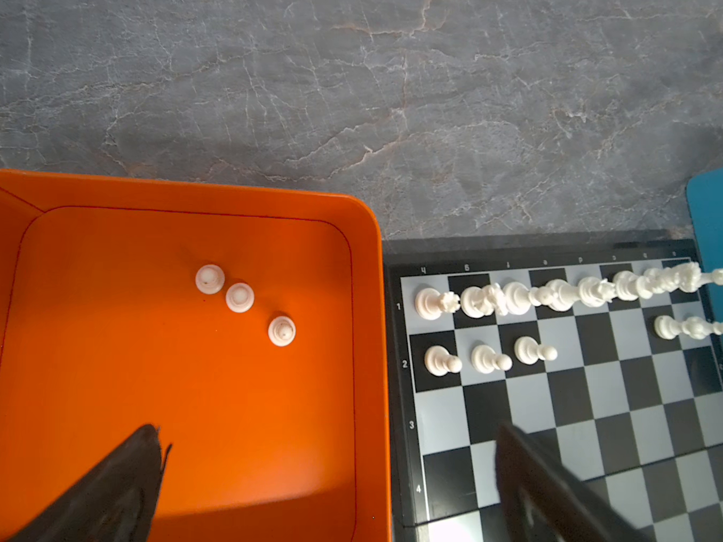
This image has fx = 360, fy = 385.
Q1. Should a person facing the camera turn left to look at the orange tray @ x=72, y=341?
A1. No.

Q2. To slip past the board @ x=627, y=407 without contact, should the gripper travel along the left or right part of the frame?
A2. Left.

